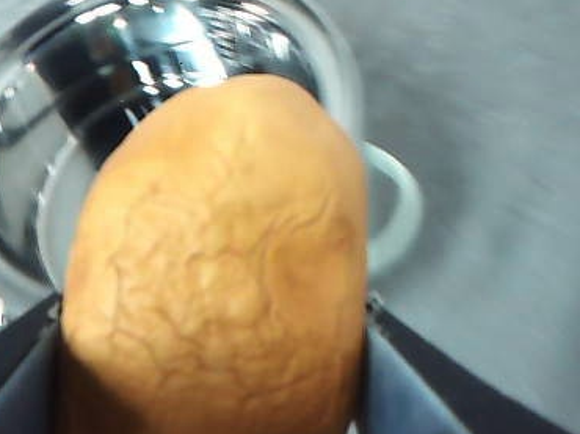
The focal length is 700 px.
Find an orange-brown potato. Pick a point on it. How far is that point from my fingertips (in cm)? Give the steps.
Where the fingertips would meet: at (217, 309), depth ~ 13.4 cm
Orange-brown potato: at (213, 315), depth ~ 9.5 cm
Ahead = object depth - fingertip depth = 9.5 - 13.4 = -3.9 cm
Right of the fingertips ~ 0.0 cm
Down from the fingertips ~ -0.7 cm
Distance = sqrt(ahead**2 + right**2 + down**2) = sqrt((-3.9)**2 + 0.0**2 + (-0.7)**2) = 4.0 cm
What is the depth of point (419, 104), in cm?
50.3
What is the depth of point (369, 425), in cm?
11.5
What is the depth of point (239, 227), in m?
0.10
